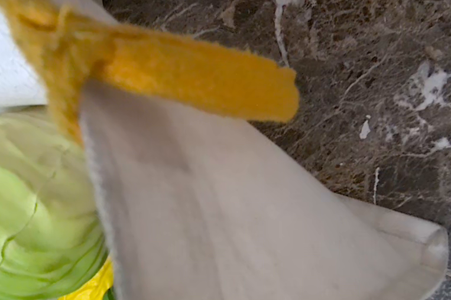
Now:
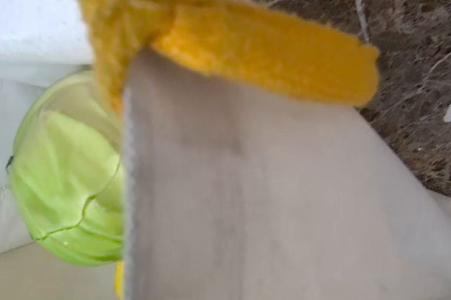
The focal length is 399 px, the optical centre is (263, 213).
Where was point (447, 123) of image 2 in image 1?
[363, 139]
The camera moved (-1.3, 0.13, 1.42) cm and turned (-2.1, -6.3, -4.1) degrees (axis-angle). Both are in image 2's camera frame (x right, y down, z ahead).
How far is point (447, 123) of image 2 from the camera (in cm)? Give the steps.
Match in image 1: (363, 139)
Lens distortion: small, but non-square pixels can throw off triangulation
Depth by eye ≈ 24.3 cm
